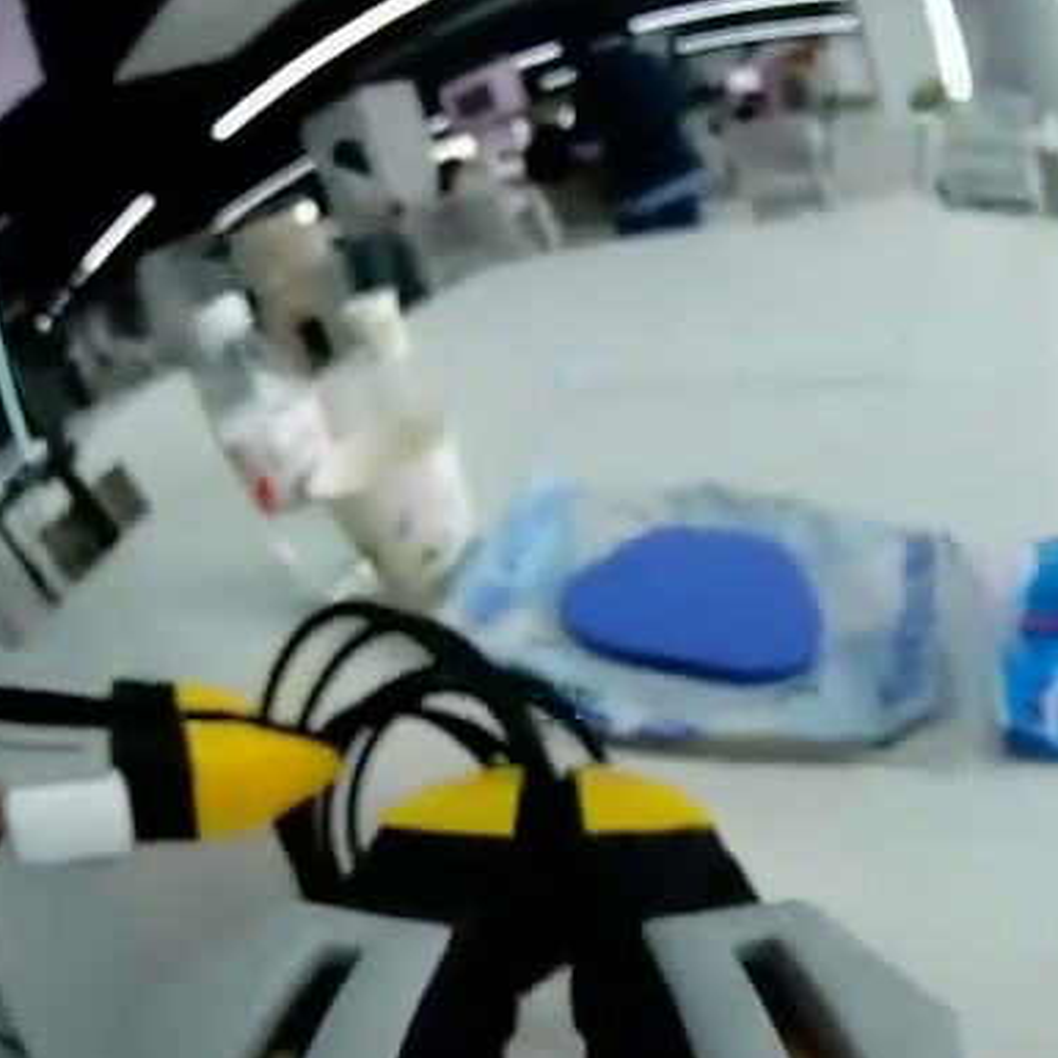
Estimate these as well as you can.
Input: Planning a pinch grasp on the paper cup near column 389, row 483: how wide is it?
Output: 6.2 centimeters
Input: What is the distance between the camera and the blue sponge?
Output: 22.6 centimeters
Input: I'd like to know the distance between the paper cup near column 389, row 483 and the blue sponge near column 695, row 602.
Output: 13.5 centimeters
